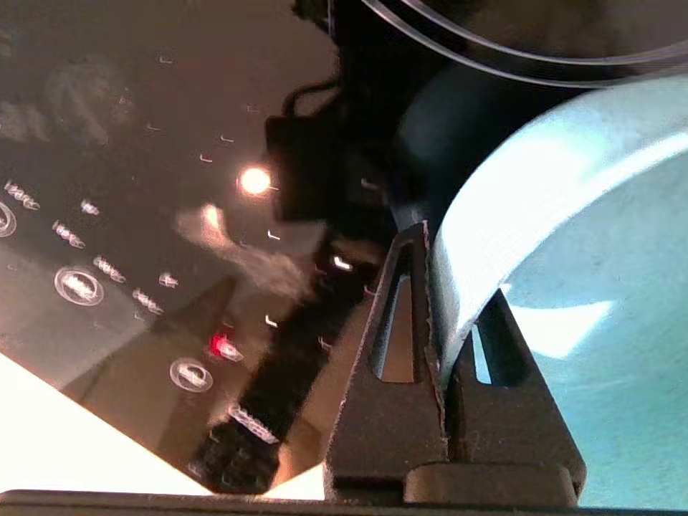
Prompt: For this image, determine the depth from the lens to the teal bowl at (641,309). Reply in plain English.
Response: Depth: 5.8 inches.

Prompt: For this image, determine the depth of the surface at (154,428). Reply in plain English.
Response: Depth: 7.0 inches.

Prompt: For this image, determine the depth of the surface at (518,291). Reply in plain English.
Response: Depth: 5.8 inches.

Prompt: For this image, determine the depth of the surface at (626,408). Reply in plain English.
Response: Depth: 5.6 inches.

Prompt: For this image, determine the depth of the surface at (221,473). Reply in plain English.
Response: Depth: 7.4 inches.

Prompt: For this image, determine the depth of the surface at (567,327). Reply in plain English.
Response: Depth: 6.0 inches.

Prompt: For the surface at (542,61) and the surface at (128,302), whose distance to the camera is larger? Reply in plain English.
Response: The surface at (128,302).

